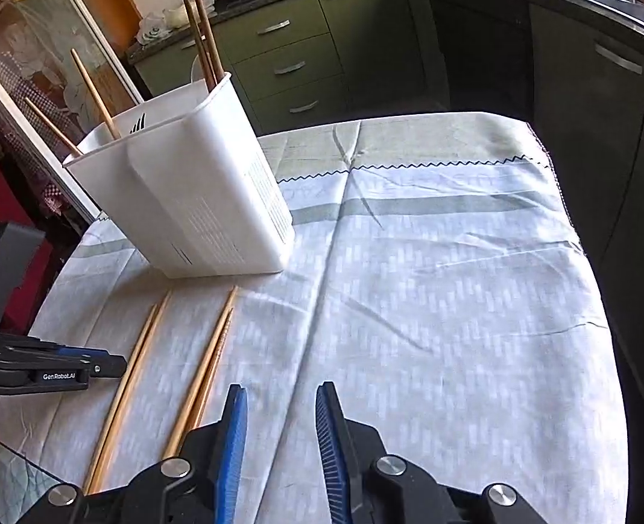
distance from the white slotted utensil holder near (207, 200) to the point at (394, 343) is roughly 6.3 inches
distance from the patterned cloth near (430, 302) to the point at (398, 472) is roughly 7.6 inches
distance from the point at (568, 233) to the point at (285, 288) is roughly 9.5 inches
